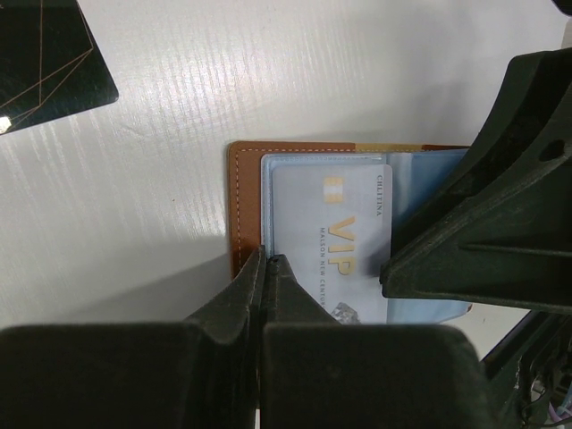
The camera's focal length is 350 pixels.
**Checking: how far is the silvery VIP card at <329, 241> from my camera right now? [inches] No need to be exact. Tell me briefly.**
6 in from the camera.

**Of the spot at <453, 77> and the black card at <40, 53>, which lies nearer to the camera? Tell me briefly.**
Going with the black card at <40, 53>.

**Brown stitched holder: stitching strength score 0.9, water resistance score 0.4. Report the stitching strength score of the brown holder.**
The brown holder's stitching strength score is 0.9.

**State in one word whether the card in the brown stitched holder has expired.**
Unknown.

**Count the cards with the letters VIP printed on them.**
There is one card with VIP printed on it.

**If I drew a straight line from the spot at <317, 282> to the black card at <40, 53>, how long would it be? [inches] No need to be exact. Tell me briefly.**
I'd say 5 in.

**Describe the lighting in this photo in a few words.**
Dim, soft and uneven.

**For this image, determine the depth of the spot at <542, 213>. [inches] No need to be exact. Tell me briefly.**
Depth: 5 in.

